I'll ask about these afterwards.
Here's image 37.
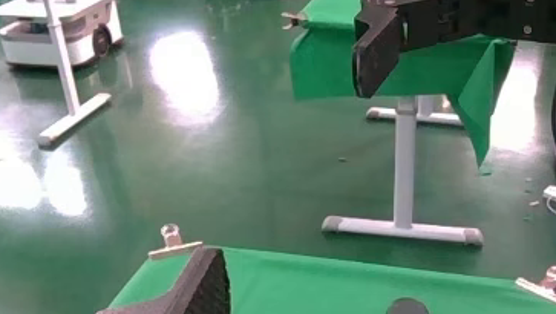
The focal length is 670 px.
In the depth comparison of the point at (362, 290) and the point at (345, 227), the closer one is the point at (362, 290).
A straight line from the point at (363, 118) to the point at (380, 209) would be 0.8 m long.
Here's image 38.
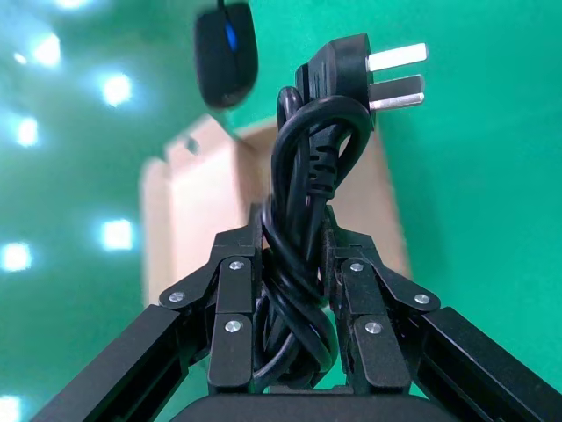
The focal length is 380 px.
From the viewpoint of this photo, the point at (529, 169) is 0.4 m away.
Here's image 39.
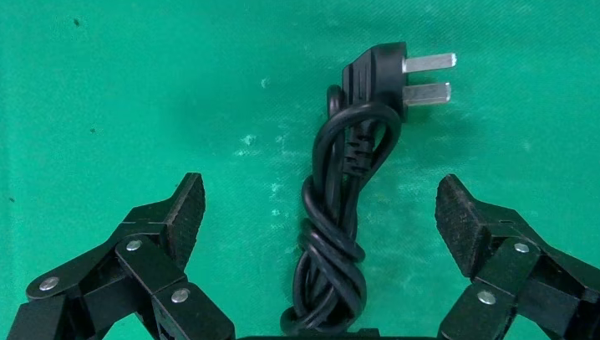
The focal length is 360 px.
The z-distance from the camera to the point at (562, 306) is 0.1 m.
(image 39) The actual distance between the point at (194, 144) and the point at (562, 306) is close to 0.2 m.
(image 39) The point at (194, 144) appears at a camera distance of 0.2 m.
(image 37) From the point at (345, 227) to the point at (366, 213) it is 0.2 m.
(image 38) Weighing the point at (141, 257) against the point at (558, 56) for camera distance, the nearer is the point at (558, 56).
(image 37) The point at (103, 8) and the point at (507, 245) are 2.8 m apart.
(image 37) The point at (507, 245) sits 2.1 m from the camera.
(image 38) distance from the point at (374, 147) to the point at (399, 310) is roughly 0.4 m
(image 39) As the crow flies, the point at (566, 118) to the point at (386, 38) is 0.1 m.
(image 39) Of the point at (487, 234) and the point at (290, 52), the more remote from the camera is the point at (290, 52).
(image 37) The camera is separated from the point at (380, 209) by 2.5 m.
